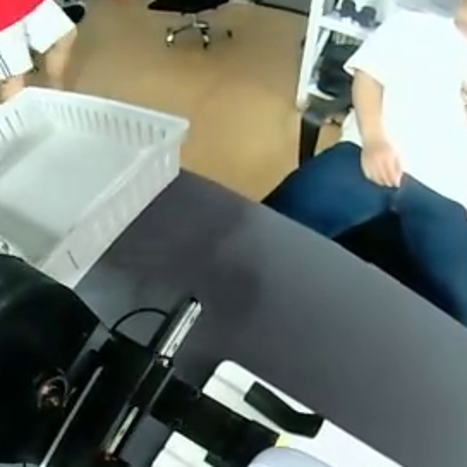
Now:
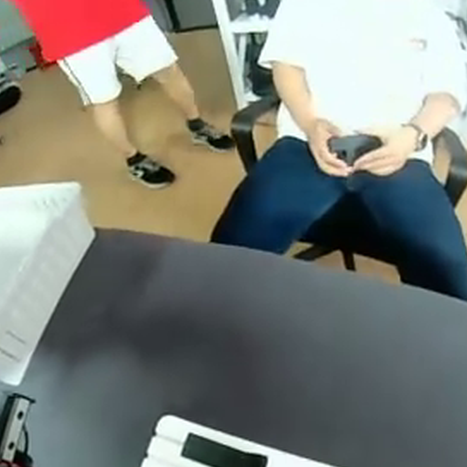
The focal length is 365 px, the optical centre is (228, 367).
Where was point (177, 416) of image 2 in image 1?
[237, 363]
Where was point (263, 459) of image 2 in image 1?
[312, 418]
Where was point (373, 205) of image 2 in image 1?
[408, 229]
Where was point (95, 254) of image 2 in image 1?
[174, 192]
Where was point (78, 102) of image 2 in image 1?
[141, 40]
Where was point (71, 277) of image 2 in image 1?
[146, 205]
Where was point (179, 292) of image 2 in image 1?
[254, 253]
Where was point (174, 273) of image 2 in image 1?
[252, 234]
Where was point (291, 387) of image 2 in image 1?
[338, 364]
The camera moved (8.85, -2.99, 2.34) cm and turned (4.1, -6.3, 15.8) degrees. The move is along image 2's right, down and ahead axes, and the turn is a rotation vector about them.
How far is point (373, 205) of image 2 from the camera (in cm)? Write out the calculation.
Match in image 1: (408, 229)
Lens distortion: too large to triangulate
Depth by eye ≈ 67.1 cm
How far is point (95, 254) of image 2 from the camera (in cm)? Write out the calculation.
Match in image 1: (174, 192)
Lens distortion: too large to triangulate
Depth by eye ≈ 40.5 cm
